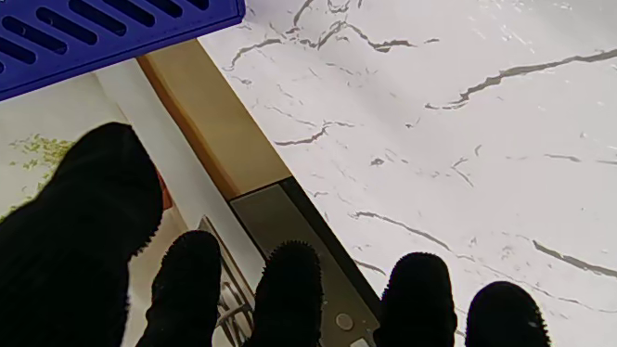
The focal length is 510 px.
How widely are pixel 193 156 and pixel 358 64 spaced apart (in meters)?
0.452

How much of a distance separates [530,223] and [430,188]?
0.068m

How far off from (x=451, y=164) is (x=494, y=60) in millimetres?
65

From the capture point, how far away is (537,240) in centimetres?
24.4

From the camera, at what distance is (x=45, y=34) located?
1.215 ft

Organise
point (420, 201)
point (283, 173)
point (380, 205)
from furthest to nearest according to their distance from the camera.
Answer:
point (283, 173), point (380, 205), point (420, 201)

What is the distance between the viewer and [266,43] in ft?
1.403

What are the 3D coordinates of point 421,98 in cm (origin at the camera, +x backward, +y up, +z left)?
(-28.1, 3.9, -5.9)

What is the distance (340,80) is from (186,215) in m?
0.372

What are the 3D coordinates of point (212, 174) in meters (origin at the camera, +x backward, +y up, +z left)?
(-0.708, -0.003, 0.136)

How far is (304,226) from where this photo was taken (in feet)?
2.024

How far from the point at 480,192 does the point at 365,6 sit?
0.120 metres

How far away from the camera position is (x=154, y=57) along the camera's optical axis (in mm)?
855

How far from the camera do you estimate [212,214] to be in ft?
2.144

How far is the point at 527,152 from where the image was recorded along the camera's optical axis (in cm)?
23.1

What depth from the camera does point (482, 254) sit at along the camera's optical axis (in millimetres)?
280

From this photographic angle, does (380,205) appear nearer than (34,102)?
Yes

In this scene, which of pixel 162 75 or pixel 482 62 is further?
pixel 162 75

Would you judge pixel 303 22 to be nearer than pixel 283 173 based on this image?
Yes

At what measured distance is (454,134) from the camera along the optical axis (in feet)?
0.881

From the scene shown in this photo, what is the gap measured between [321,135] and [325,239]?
0.233m

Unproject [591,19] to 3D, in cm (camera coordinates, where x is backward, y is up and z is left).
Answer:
(-18.8, 5.2, -9.7)

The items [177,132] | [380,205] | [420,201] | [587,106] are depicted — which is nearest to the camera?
[587,106]
